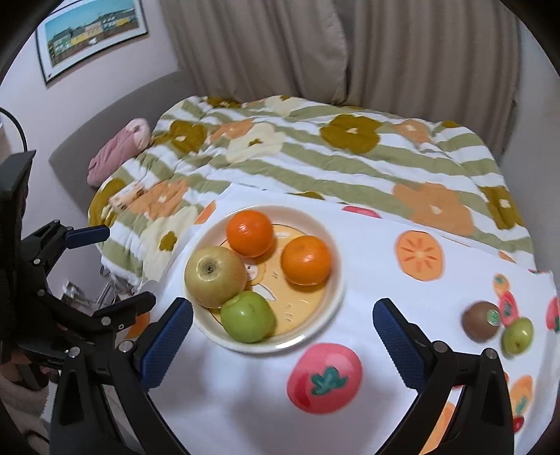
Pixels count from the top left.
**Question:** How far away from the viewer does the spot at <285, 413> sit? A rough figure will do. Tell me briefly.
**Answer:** Measured from the camera, the spot at <285, 413> is 17 centimetres away.

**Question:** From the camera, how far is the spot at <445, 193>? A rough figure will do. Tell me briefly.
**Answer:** In this image, the depth of the spot at <445, 193> is roughly 53 centimetres.

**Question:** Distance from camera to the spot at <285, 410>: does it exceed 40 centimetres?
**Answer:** No

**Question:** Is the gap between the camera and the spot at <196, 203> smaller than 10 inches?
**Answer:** No

